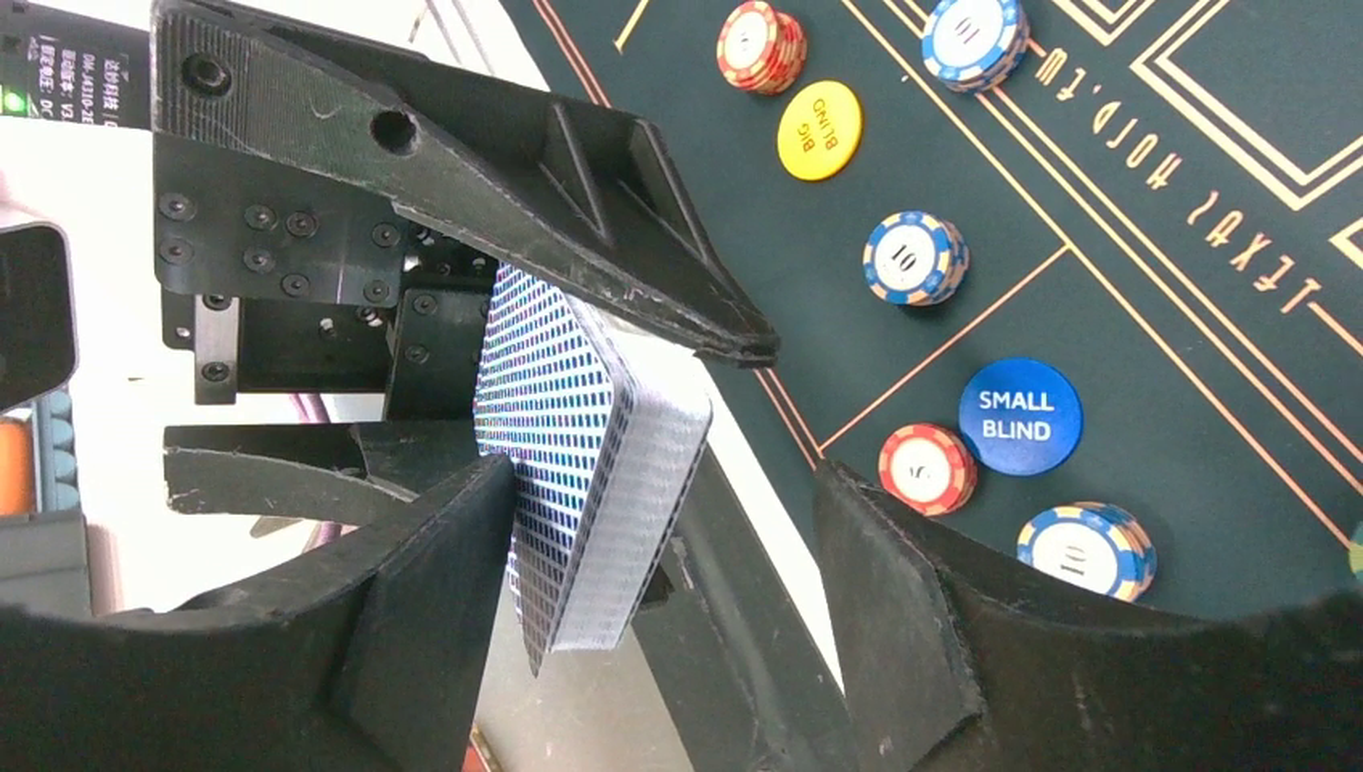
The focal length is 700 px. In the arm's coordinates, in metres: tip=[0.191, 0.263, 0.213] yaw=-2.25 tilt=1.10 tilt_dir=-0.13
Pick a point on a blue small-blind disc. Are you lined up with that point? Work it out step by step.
Blue small-blind disc: at (1021, 415)
Where the gripper would land if it went straight down: (662, 470)
Error right in the image ≈ 0.003 m
Error up in the image ≈ 0.005 m
Image right, in the arm's axes = (cos(yaw), sin(yaw)) = (cos(-2.25), sin(-2.25)) = (-0.628, -0.778)
Image up, in the arm's axes = (-sin(yaw), cos(yaw)) = (0.778, -0.628)
Move = error right × image right + error up × image up = 0.003 × (-0.628, -0.778) + 0.005 × (0.778, -0.628) = (0.002, -0.005) m
Target = tip + move = (0.191, 0.263) + (0.002, -0.005) = (0.193, 0.258) m
Distance to move = √(0.002² + (-0.005)²) = 0.005 m
Lined up (within 0.02 m)? 0.005 < 0.02, so yes
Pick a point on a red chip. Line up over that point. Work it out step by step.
Red chip: at (926, 467)
Where the gripper would land if it went straight down: (662, 470)
Error right in the image ≈ -0.032 m (measured in the arm's xy plane; from this camera angle, the point appears right of the landing spot)
Error up in the image ≈ -0.018 m
Image right, in the arm's axes = (cos(yaw), sin(yaw)) = (cos(-2.25), sin(-2.25)) = (-0.628, -0.778)
Image up, in the arm's axes = (-sin(yaw), cos(yaw)) = (0.778, -0.628)
Move = error right × image right + error up × image up = -0.032 × (-0.628, -0.778) + (-0.018) × (0.778, -0.628) = (0.006, 0.036) m
Target = tip + move = (0.191, 0.263) + (0.006, 0.036) = (0.197, 0.299) m
Distance to move = √(0.006² + 0.036²) = 0.036 m
Lined up before the move (within 0.02 m)? 0.036 ≥ 0.02, so no
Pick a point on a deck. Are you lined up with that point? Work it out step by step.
Deck: at (587, 467)
Where the gripper would land if it went straight down: (662, 470)
Error right in the image ≈ 0.015 m (measured in the arm's xy plane; from this camera angle, the point appears left of the landing spot)
Error up in the image ≈ 0.006 m
Image right, in the arm's axes = (cos(yaw), sin(yaw)) = (cos(-2.25), sin(-2.25)) = (-0.628, -0.778)
Image up, in the arm's axes = (-sin(yaw), cos(yaw)) = (0.778, -0.628)
Move = error right × image right + error up × image up = 0.015 × (-0.628, -0.778) + 0.006 × (0.778, -0.628) = (-0.005, -0.015) m
Target = tip + move = (0.191, 0.263) + (-0.005, -0.015) = (0.186, 0.248) m
Distance to move = √((-0.005)² + (-0.015)²) = 0.016 m
Lined up (within 0.02 m)? 0.016 < 0.02, so yes
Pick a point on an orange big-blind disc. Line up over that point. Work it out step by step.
Orange big-blind disc: at (817, 131)
Where the gripper would land if it went straight down: (662, 470)
Error right in the image ≈ -0.095 m (measured in the arm's xy plane; from this camera angle, the point appears right of the landing spot)
Error up in the image ≈ 0.147 m
Image right, in the arm's axes = (cos(yaw), sin(yaw)) = (cos(-2.25), sin(-2.25)) = (-0.628, -0.778)
Image up, in the arm's axes = (-sin(yaw), cos(yaw)) = (0.778, -0.628)
Move = error right × image right + error up × image up = -0.095 × (-0.628, -0.778) + 0.147 × (0.778, -0.628) = (0.174, -0.018) m
Target = tip + move = (0.191, 0.263) + (0.174, -0.018) = (0.365, 0.245) m
Distance to move = √(0.174² + (-0.018)²) = 0.175 m
Lined up before the move (within 0.02 m)? 0.175 ≥ 0.02, so no
